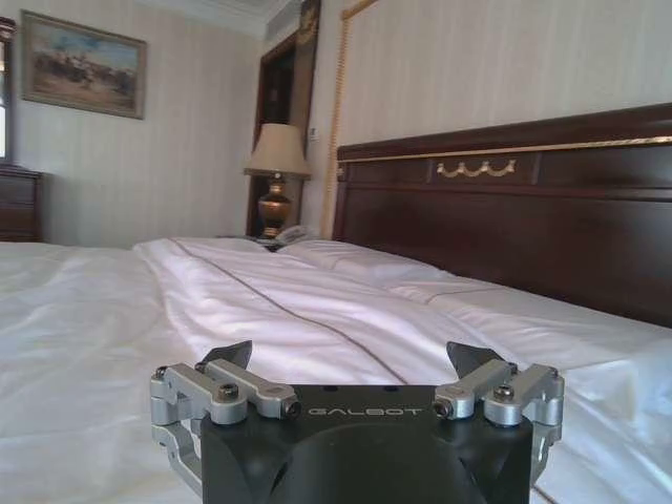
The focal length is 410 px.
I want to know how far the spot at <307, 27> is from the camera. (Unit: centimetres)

275.7 centimetres.

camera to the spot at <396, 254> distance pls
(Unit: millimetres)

About 1846 millimetres.

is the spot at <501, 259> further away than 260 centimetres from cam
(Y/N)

N

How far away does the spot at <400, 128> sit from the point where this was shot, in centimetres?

189.2 centimetres from the camera.

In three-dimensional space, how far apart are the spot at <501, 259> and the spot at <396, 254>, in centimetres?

~55.3 centimetres

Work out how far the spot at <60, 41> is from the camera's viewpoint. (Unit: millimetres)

The camera is 2939 millimetres from the spot at <60, 41>.

